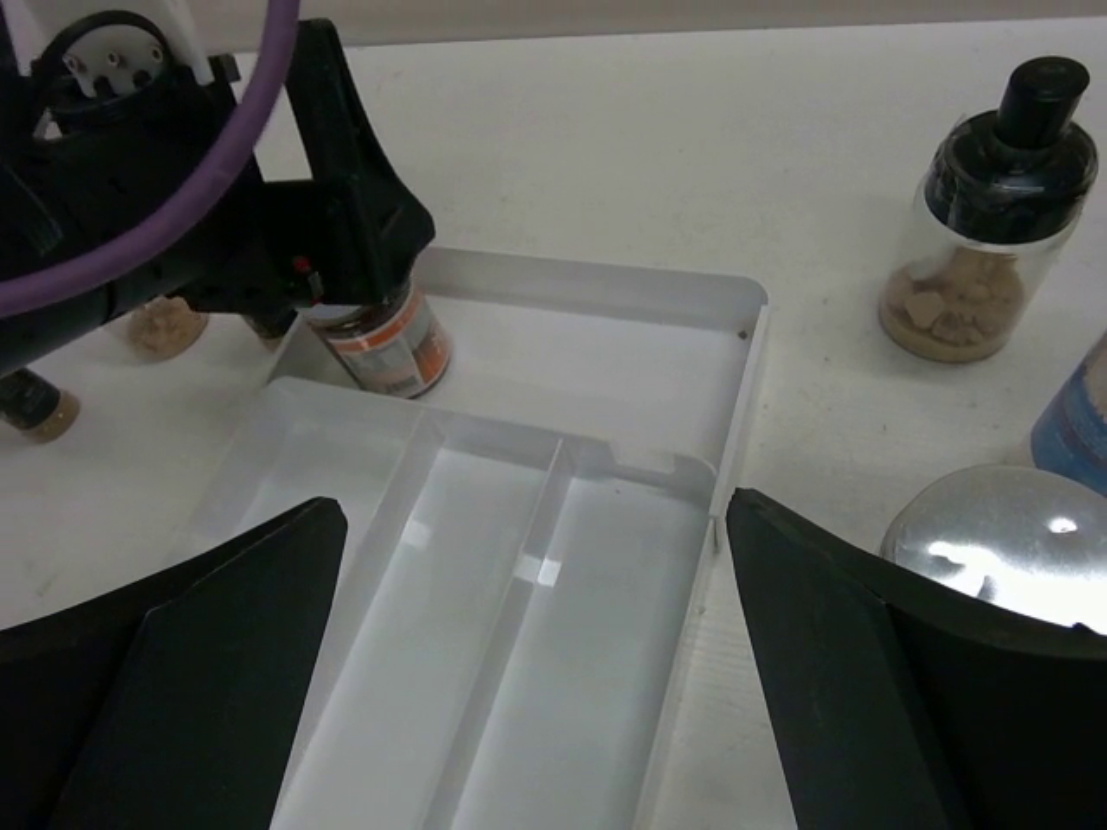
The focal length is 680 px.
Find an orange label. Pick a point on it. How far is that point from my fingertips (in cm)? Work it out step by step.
Where the fingertips would meet: pixel (533, 509), depth ≈ 14.9 cm
Orange label: pixel (384, 343), depth ≈ 36.2 cm
Forward = object depth - fingertip depth = 36.2 - 14.9 = 21.3 cm
Right of the fingertips ≈ -8.6 cm
Down from the fingertips ≈ -6.1 cm
Straight-line distance = sqrt(forward^2 + right^2 + down^2) = sqrt(21.3^2 + (-8.6)^2 + (-6.1)^2) = 23.8 cm
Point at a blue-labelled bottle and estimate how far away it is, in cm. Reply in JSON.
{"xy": [1081, 424], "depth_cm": 23.9}
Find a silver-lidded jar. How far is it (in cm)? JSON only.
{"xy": [995, 536], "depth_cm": 16.1}
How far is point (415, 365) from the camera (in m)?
0.386
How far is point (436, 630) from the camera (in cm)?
33.0
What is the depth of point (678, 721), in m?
0.289
